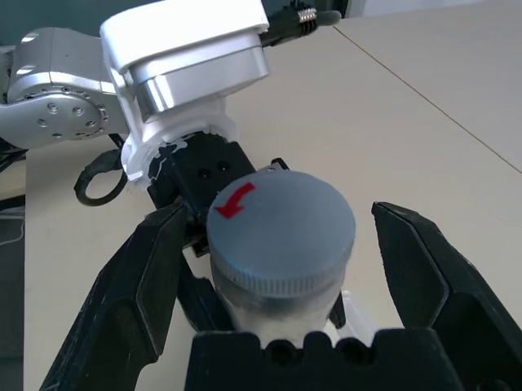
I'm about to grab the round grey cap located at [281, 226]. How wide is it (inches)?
Approx. 2.0 inches.

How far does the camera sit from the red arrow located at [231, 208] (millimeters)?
Approx. 120 millimeters.

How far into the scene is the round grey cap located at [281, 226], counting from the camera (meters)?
Approx. 0.114 meters.

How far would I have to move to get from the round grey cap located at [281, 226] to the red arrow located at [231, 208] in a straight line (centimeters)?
Approx. 2.0 centimeters.

